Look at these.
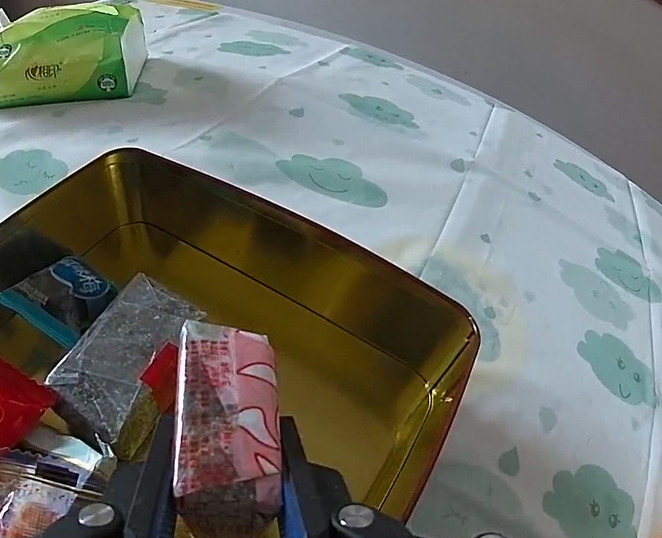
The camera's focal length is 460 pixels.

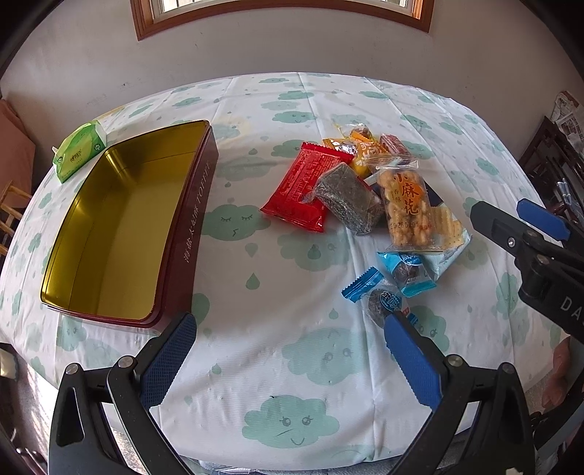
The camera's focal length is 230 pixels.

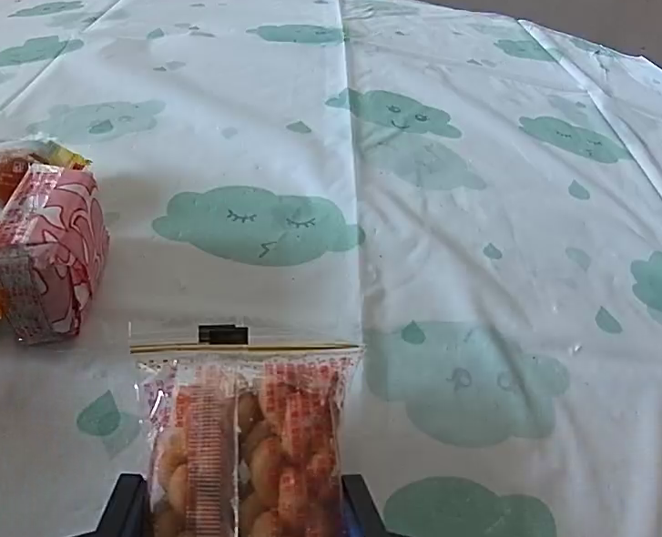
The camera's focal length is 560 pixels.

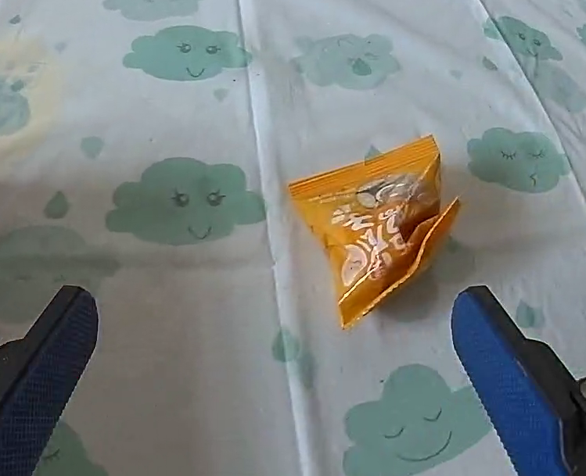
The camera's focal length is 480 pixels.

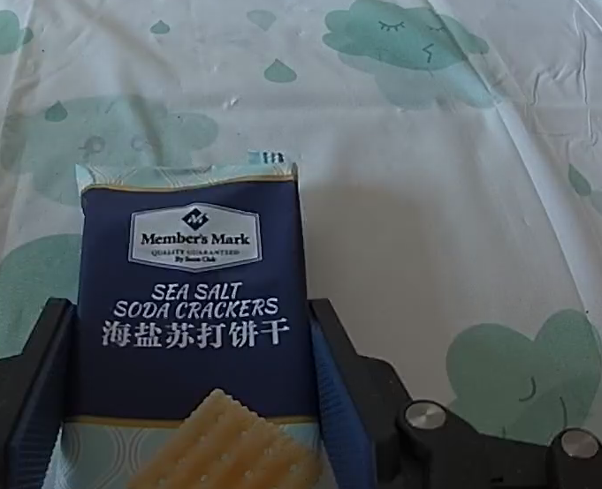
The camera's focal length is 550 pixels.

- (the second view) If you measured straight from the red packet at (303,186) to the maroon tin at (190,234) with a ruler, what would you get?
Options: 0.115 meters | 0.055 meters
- 0.115 meters
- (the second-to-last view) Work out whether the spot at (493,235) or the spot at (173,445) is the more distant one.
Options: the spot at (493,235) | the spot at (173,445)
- the spot at (493,235)
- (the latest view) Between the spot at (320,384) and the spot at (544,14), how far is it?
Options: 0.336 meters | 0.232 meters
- 0.232 meters
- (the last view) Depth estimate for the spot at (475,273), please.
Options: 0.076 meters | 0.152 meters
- 0.152 meters
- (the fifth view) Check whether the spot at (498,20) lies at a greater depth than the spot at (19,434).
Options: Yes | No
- Yes
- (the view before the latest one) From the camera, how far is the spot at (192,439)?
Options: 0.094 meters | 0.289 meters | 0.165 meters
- 0.165 meters
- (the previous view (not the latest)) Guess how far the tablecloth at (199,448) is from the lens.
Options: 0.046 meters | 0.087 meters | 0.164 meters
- 0.164 meters
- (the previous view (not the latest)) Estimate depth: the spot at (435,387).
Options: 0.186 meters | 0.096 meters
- 0.186 meters
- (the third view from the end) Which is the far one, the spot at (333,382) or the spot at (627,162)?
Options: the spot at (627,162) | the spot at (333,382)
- the spot at (627,162)
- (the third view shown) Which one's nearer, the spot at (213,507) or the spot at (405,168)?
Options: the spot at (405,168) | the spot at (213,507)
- the spot at (213,507)
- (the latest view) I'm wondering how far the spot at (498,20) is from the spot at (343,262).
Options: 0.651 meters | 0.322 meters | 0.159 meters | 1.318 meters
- 0.159 meters
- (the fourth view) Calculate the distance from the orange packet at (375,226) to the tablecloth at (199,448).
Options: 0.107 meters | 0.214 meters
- 0.107 meters
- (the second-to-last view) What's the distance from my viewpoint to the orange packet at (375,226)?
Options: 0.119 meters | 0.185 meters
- 0.185 meters
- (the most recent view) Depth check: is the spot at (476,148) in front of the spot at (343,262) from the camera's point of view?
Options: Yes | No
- No
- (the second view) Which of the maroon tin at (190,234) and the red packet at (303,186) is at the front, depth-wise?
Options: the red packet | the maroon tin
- the maroon tin
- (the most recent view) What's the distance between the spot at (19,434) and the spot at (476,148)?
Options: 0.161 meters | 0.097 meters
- 0.161 meters
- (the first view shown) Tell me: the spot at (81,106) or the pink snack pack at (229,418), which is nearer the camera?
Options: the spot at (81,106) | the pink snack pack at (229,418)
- the pink snack pack at (229,418)
